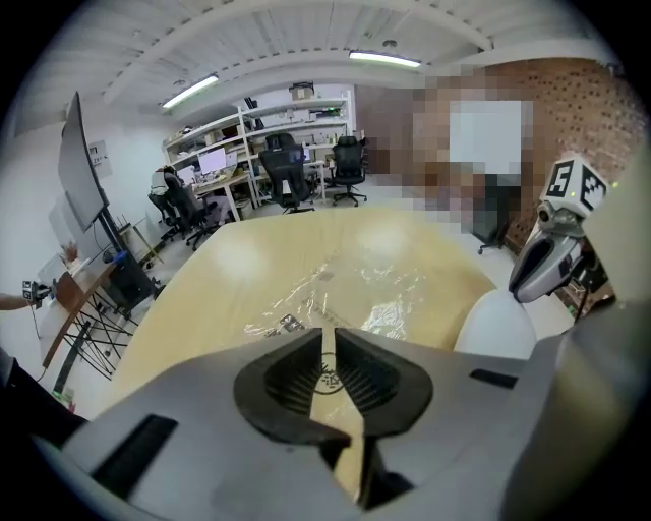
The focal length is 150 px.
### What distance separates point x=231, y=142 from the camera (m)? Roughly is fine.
Its depth is about 2.27m.

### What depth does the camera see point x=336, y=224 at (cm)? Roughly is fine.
37cm or so.

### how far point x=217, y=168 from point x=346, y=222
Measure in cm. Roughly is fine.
approx 301cm

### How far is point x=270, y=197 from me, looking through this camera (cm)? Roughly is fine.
It's about 295cm away.

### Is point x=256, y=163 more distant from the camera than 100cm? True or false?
True

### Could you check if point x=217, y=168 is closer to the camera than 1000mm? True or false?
False

